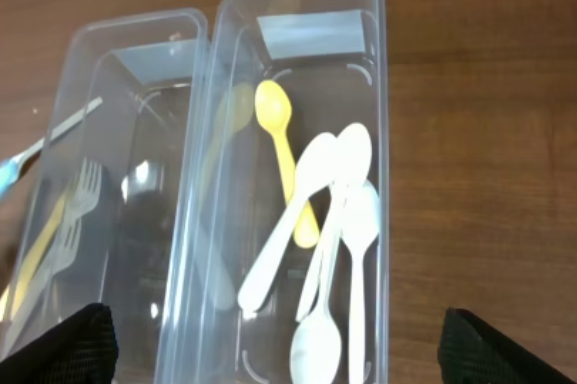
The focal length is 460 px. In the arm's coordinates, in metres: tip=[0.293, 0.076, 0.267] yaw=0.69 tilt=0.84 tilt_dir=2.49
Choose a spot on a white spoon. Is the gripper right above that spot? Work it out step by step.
White spoon: at (316, 167)
Where the gripper would land: (365, 341)
Error right in the image ≈ -0.030 m
Error up in the image ≈ 0.135 m
Image right, in the arm's axes = (cos(yaw), sin(yaw)) = (cos(0.69), sin(0.69)) = (0.771, 0.637)
Image up, in the arm's axes = (-sin(yaw), cos(yaw)) = (-0.637, 0.771)
Move = error right * image right + error up * image up = -0.030 * (0.771, 0.637) + 0.135 * (-0.637, 0.771) = (-0.109, 0.085) m
Target = tip + move = (0.293, 0.076) + (-0.109, 0.085) = (0.184, 0.161) m
Length of the move = sqrt((-0.109)^2 + 0.085^2) = 0.138 m
Lined up (within 0.02 m)? 0.138 >= 0.02, so no
